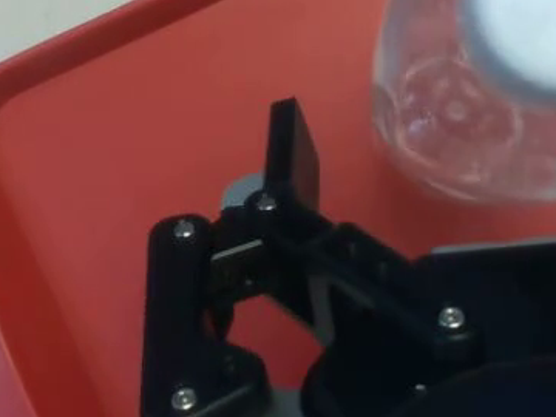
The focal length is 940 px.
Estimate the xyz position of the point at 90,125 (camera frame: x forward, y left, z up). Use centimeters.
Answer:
(38.5, 7.4, 3.3)

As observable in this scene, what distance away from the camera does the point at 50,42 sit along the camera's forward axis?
373mm

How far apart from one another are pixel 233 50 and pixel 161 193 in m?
0.064

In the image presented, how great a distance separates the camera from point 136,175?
1.257 feet

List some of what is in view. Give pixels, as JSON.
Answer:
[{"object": "bottle", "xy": [482, 138]}]

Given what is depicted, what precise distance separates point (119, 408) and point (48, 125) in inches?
4.59

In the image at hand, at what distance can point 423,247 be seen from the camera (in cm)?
36.8

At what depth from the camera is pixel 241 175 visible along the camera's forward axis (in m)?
0.377

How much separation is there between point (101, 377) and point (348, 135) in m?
0.139

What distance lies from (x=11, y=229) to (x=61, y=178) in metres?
0.028

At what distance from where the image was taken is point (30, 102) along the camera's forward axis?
1.273 feet

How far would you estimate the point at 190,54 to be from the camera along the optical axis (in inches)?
14.94

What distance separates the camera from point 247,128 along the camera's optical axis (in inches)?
14.84

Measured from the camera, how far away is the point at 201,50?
0.379 metres

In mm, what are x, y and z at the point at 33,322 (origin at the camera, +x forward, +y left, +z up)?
(375, 95, -44)
